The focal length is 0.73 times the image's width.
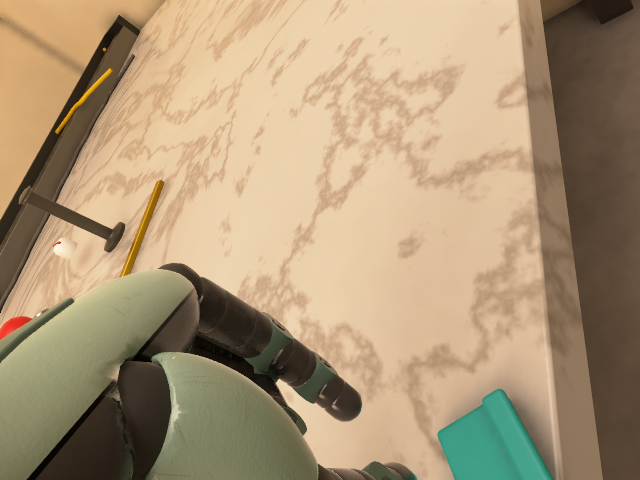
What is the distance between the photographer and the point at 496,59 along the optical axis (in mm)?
257

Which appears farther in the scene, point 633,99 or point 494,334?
point 633,99

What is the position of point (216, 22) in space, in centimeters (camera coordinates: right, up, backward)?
(-17.3, 36.4, -78.9)

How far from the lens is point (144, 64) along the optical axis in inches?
45.18

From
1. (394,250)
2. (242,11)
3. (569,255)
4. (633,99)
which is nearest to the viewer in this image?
(569,255)

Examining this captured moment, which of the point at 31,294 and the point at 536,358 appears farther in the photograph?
the point at 31,294

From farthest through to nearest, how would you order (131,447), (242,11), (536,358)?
(242,11) → (536,358) → (131,447)

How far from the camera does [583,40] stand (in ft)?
3.86

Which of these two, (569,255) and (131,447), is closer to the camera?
(131,447)

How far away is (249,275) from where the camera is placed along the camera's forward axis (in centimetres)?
34.1

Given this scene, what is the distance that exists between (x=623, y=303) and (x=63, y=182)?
1276 mm

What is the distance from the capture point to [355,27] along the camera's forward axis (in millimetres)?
400

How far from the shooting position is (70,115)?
4.299 ft

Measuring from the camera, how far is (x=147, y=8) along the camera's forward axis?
1452 mm

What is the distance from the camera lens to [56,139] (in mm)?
1323

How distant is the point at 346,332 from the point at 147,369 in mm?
176

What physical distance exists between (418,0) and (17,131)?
1.57 meters

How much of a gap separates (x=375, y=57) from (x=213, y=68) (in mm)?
387

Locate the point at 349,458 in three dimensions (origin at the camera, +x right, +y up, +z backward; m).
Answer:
(0.013, -0.096, -0.208)

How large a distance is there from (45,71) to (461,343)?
1853 mm

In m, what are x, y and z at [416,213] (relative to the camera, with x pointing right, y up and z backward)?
(0.051, 0.014, -0.247)

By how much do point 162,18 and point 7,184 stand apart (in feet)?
2.31

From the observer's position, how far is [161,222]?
1.745 ft
